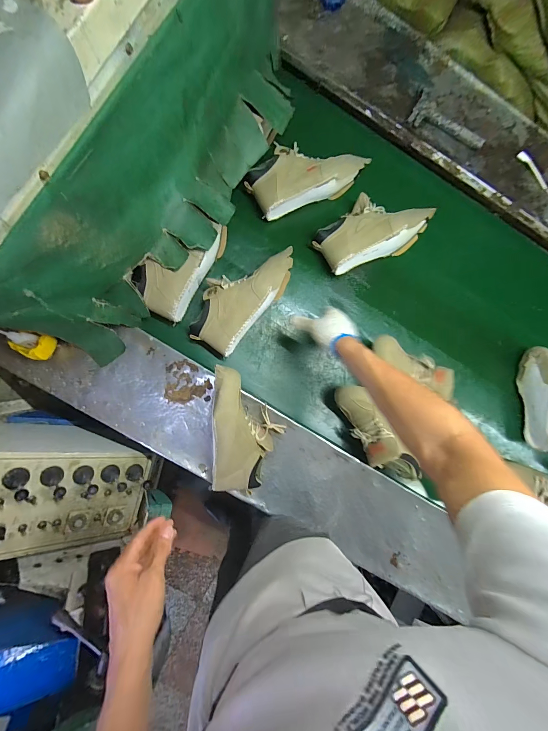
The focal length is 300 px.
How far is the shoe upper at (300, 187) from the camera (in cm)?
74.0
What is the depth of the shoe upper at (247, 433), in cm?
67.1
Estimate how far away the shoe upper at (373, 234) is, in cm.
76.6
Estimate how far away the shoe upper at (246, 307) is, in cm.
72.6
